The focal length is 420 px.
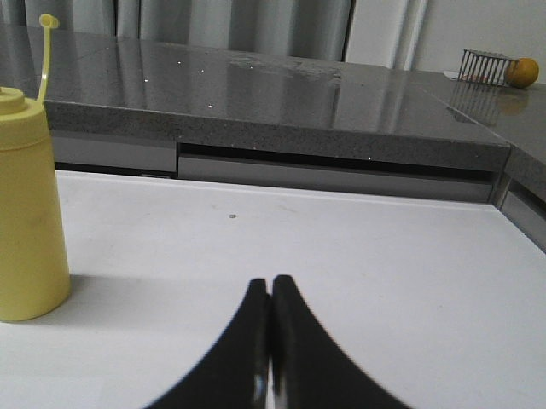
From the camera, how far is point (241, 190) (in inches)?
22.86

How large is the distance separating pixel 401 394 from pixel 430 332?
79mm

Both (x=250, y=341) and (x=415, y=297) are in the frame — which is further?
(x=415, y=297)

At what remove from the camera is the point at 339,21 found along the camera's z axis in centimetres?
107.4

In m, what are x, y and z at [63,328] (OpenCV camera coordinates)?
(-0.161, 0.104, 0.330)

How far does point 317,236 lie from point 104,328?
9.89 inches

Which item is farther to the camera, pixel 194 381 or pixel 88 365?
pixel 88 365

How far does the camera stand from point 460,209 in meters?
0.602

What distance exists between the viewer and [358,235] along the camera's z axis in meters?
0.505

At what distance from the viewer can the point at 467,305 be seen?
0.410 meters

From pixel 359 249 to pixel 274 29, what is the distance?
806mm

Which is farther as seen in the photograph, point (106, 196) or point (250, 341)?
point (106, 196)

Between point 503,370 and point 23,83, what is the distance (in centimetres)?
64.7

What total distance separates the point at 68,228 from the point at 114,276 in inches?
4.04

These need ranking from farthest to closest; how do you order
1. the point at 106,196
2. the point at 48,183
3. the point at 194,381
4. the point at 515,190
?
the point at 515,190 → the point at 106,196 → the point at 48,183 → the point at 194,381

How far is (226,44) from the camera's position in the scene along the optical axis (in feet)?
3.586

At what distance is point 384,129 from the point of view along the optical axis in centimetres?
57.8

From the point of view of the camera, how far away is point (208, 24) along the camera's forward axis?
3.600 feet

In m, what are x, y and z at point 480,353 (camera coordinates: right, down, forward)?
(0.176, 0.133, 0.354)

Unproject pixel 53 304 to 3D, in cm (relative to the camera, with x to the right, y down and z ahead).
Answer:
(-17.5, 8.9, 34.1)

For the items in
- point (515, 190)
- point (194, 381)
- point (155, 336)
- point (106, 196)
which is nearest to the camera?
point (194, 381)

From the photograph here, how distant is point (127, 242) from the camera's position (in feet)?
1.455
